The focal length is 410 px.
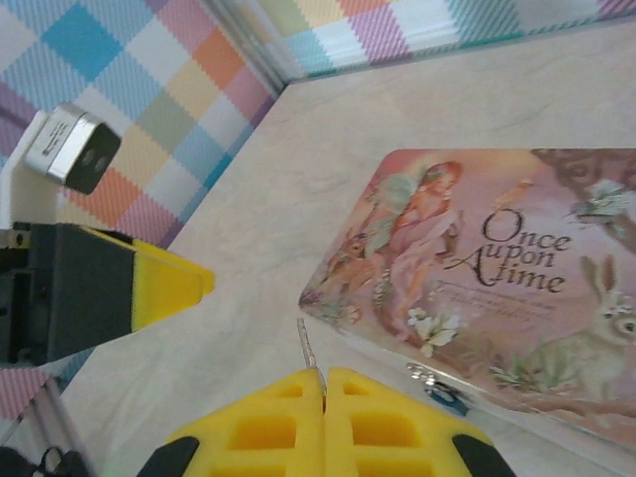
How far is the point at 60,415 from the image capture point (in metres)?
0.60

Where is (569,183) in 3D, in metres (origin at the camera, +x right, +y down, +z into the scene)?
(0.165, -0.036, 0.264)

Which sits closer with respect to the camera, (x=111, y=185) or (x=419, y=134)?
(x=419, y=134)

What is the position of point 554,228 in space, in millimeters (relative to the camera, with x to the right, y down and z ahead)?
(148, -6, 253)

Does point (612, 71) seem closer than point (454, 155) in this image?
No

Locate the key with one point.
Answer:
(306, 346)

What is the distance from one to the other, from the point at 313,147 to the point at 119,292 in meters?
0.50

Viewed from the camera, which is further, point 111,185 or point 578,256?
point 111,185

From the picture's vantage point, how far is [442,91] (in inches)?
21.31

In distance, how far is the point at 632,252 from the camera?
0.22 metres

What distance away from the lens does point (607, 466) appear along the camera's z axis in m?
0.24

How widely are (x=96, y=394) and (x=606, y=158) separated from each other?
2.178 feet

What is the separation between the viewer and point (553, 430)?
0.22m

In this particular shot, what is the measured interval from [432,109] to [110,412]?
588mm

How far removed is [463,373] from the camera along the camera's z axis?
23.3 centimetres

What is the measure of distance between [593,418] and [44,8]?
81.6 centimetres

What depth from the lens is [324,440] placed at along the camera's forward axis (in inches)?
2.47

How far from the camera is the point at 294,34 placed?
770mm
